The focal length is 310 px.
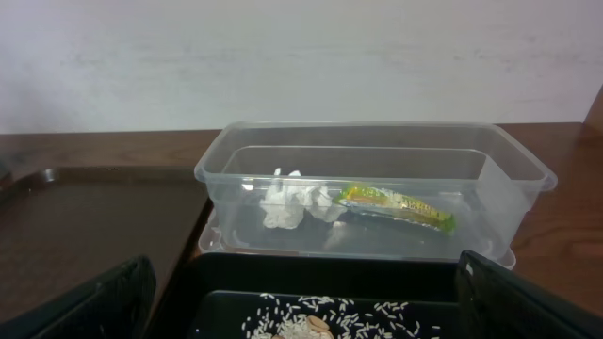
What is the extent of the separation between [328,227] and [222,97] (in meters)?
0.387

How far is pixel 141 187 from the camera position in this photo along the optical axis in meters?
0.437

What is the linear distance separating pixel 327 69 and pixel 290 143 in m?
0.238

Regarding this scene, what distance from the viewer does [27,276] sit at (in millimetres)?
303

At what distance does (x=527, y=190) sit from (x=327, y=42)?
39.5 cm

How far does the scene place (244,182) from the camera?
0.904 ft

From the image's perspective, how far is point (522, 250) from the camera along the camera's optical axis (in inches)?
12.61

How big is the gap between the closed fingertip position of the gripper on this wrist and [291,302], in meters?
0.197

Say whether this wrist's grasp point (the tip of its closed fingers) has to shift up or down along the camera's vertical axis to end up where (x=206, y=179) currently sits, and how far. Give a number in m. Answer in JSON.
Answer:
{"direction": "up", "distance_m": 0.024}

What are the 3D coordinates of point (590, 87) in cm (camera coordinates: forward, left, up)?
(56.1, -53.9, 15.0)

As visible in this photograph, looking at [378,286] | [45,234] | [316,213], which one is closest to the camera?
[378,286]

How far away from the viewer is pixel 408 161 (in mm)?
381

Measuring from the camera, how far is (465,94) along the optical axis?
1.881 feet

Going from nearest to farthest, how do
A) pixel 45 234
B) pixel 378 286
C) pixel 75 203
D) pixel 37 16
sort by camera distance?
pixel 378 286
pixel 45 234
pixel 75 203
pixel 37 16

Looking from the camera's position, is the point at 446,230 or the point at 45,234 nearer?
the point at 446,230

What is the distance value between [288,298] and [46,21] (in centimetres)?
62.2

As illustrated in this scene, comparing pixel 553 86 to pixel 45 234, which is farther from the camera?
pixel 553 86

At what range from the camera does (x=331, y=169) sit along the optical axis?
394mm

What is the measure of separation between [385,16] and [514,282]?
1.748ft

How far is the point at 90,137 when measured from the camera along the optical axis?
60.9cm

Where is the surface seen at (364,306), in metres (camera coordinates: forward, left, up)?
(0.266, -0.057, -0.121)

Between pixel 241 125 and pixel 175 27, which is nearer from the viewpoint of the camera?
pixel 241 125

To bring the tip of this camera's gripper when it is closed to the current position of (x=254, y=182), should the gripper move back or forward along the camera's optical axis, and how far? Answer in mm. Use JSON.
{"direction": "forward", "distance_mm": 180}

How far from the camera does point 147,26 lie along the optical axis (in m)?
0.528

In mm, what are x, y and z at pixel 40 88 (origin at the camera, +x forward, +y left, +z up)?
(588, 501, 155)

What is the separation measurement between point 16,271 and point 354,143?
15.30 inches

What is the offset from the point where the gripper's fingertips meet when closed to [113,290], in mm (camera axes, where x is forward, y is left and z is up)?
(-18, 47, 4)
